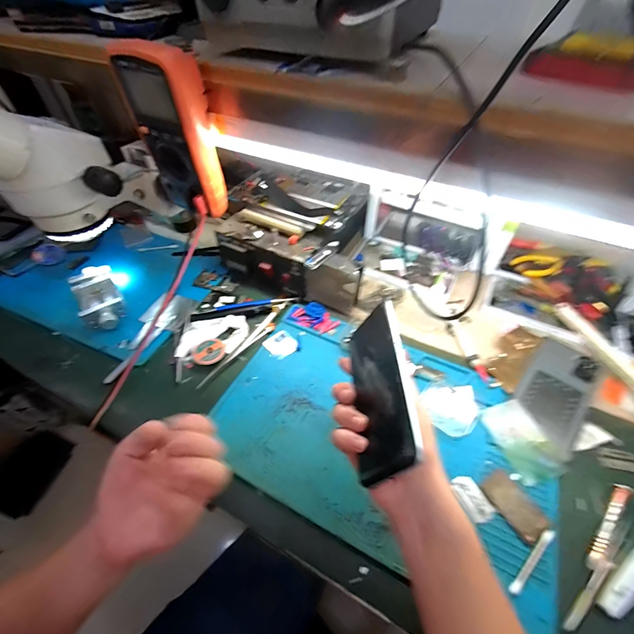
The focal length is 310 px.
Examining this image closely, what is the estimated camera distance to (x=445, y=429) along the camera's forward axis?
366mm

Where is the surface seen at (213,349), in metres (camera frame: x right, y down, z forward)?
(-0.147, 0.046, 0.441)

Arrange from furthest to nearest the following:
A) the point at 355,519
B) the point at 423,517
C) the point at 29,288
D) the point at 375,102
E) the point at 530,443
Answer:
the point at 29,288 > the point at 530,443 > the point at 355,519 > the point at 375,102 > the point at 423,517

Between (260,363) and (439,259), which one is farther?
(439,259)

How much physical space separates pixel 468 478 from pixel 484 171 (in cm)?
30.7

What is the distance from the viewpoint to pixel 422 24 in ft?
1.343

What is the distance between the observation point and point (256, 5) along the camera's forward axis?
27.8 centimetres

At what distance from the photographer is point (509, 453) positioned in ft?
1.154

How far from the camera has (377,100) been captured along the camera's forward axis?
26.0 cm

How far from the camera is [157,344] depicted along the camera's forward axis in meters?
0.455

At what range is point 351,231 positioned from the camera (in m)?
0.614

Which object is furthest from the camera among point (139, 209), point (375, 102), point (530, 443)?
point (139, 209)

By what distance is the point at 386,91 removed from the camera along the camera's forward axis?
252mm

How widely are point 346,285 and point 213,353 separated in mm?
214

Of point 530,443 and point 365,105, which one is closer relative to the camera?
point 365,105

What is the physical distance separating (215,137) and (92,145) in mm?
157

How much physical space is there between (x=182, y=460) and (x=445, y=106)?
324mm

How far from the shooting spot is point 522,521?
31.1 cm

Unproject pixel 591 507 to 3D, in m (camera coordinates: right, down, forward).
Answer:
(0.281, 0.194, 0.319)

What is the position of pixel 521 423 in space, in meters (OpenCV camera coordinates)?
(0.242, 0.126, 0.368)

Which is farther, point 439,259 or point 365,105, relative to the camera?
point 439,259

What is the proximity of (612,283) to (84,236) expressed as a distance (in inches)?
31.43

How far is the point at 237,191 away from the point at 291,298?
203mm
